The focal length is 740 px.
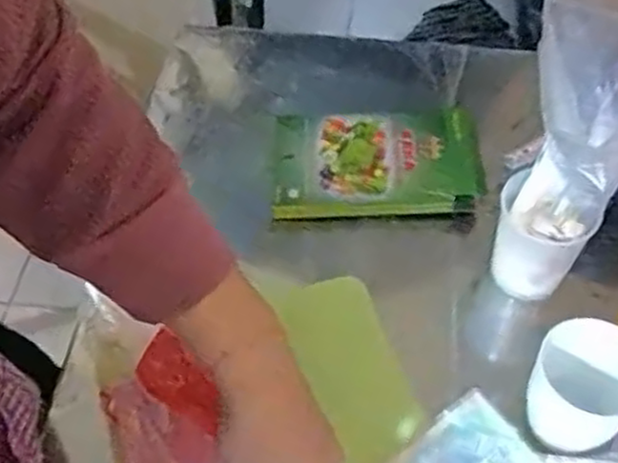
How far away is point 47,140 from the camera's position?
1.160 ft

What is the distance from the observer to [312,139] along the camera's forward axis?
0.73m

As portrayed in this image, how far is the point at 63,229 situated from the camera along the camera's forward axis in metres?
0.36

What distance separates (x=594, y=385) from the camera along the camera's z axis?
0.55 meters

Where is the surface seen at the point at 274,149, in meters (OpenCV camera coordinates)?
(-0.034, -0.082, 0.741)

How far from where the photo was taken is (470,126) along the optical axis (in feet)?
2.42

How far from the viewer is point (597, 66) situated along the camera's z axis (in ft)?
1.85

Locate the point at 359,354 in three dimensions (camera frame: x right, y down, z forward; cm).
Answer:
(4.2, 10.3, 61.8)

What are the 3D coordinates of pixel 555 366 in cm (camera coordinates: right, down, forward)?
(18.6, 10.2, 55.5)

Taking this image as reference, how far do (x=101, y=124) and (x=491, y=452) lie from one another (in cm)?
36.6

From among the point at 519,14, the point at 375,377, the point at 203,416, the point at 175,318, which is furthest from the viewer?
the point at 519,14

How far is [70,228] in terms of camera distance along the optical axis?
36.2 centimetres

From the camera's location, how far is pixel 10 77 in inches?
13.38

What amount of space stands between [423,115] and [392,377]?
0.909 ft

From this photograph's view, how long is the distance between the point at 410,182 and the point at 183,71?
295 mm

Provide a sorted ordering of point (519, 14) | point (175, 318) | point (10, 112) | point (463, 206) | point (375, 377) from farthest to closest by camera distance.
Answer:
point (519, 14)
point (463, 206)
point (375, 377)
point (175, 318)
point (10, 112)

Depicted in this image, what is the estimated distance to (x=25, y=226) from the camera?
0.37 metres

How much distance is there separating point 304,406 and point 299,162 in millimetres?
348

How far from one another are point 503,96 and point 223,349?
0.51m

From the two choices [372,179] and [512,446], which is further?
[372,179]

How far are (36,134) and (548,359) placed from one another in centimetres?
39.7

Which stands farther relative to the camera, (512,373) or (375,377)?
(512,373)

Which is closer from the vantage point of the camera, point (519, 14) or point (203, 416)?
point (203, 416)
